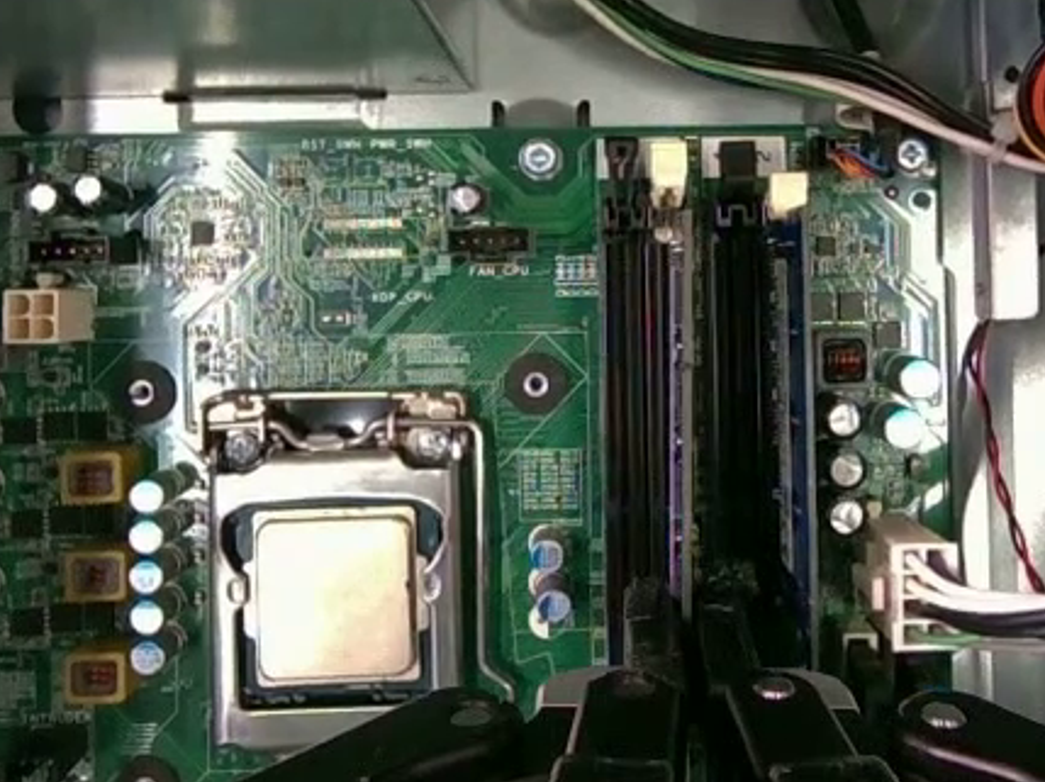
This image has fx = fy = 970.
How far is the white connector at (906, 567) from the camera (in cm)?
16.6
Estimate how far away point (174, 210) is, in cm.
18.5
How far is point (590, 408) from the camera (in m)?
0.186
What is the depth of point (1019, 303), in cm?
19.6
